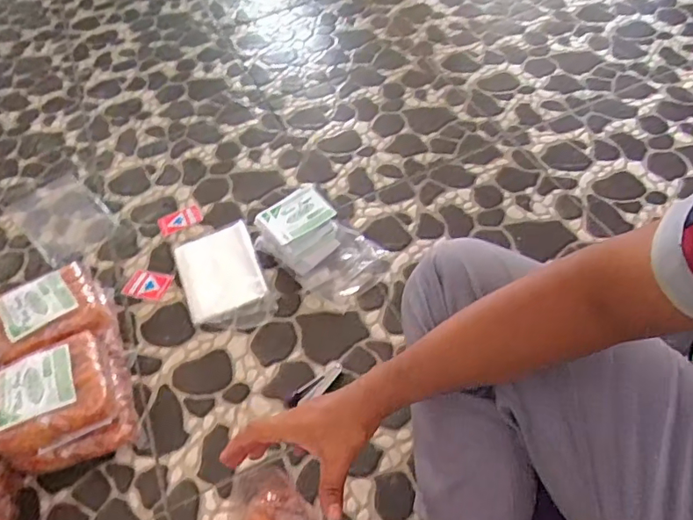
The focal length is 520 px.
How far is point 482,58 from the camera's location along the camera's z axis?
1236 millimetres

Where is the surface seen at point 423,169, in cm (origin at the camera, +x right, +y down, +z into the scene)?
(15.7, -18.3, 104.6)

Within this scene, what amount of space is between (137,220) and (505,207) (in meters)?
0.731

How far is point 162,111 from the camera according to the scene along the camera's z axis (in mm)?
1284

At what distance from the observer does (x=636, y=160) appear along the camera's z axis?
0.950 meters

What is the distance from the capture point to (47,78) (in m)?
1.443

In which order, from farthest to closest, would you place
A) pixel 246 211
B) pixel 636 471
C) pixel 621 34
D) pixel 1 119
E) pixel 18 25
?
pixel 18 25 → pixel 1 119 → pixel 621 34 → pixel 246 211 → pixel 636 471

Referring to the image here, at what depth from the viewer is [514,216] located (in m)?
0.936

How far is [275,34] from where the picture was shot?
1460 mm

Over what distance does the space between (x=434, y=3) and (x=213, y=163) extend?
74.7cm

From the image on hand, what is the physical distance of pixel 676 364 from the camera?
1.709 feet

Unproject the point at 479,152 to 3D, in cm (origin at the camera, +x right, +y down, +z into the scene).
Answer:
(27.3, -22.0, 105.3)

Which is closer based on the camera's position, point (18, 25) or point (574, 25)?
point (574, 25)

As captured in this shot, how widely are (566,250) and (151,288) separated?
28.61 inches

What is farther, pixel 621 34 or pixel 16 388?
pixel 621 34

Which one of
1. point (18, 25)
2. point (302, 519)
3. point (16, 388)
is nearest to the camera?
point (302, 519)

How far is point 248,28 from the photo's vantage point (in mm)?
1490

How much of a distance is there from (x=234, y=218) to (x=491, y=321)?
68.2 cm

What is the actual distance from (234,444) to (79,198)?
0.791 metres

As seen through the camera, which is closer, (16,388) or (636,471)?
(636,471)

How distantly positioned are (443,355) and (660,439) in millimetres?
226

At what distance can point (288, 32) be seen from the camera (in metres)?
1.443

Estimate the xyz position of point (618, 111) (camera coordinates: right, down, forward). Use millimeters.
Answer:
(565, -307, 1041)
